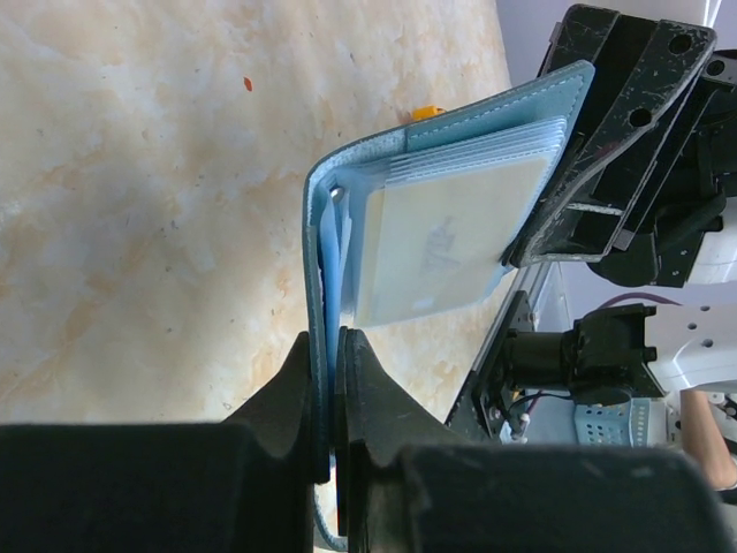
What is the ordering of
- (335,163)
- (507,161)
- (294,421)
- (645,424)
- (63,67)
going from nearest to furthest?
(294,421), (335,163), (507,161), (63,67), (645,424)

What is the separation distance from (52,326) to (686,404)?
1551 millimetres

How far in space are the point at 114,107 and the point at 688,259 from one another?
0.344 metres

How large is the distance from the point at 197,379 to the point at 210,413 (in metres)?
0.018

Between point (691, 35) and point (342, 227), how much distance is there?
16.4 cm

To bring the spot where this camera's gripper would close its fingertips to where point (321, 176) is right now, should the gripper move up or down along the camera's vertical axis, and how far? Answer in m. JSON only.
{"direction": "up", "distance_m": 0.045}

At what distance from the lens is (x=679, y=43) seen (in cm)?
20.2

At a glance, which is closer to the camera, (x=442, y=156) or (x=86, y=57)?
(x=442, y=156)

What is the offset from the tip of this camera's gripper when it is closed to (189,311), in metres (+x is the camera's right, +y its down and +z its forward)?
(-0.069, -0.004, 0.068)

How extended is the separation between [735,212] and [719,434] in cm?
126.8

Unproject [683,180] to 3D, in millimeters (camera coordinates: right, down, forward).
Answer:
(169, -52, 279)

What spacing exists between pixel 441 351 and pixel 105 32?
34.4cm

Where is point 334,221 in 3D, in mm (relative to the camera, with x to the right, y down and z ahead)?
(-9, -15, 133)

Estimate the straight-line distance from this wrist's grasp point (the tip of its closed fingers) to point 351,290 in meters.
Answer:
0.027

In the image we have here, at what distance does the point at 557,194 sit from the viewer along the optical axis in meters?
0.188

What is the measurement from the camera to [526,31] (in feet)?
2.160

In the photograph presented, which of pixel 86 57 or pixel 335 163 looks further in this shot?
pixel 86 57

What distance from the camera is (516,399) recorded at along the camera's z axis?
56.4 centimetres

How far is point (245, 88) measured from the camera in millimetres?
251

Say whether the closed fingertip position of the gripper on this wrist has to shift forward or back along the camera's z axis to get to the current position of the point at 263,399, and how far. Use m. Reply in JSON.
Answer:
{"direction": "back", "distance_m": 0.057}

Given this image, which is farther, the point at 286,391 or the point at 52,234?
the point at 52,234

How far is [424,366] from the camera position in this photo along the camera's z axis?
0.413 m

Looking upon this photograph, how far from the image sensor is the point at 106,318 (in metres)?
0.183

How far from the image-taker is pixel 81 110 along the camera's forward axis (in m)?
0.178

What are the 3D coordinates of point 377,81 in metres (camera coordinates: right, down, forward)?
(0.006, -0.144, 0.367)

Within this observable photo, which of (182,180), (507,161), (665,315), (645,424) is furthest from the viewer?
(645,424)

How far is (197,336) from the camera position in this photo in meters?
0.219
